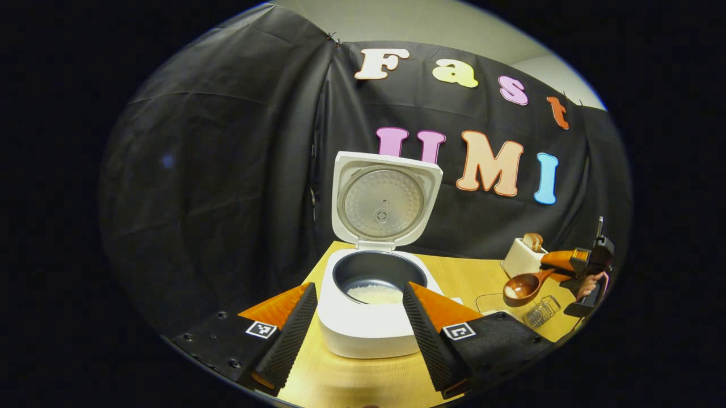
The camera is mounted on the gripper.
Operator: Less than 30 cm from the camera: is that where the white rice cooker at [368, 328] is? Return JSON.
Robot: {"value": true}
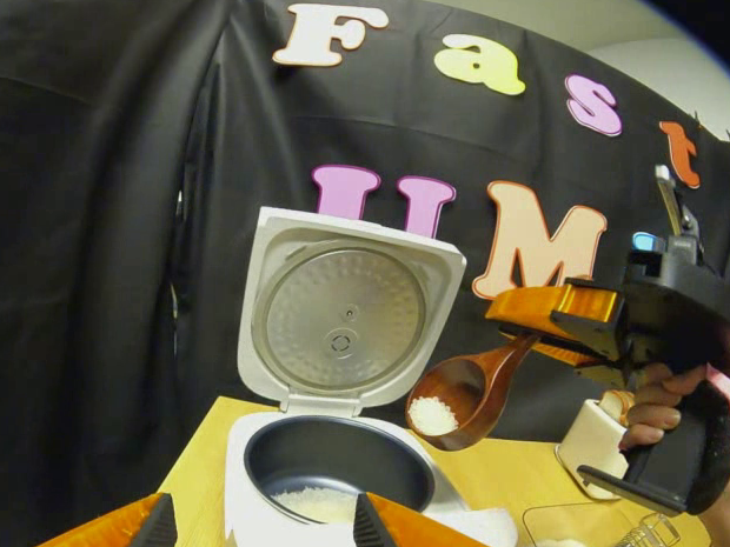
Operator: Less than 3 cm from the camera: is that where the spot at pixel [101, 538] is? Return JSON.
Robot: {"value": false}
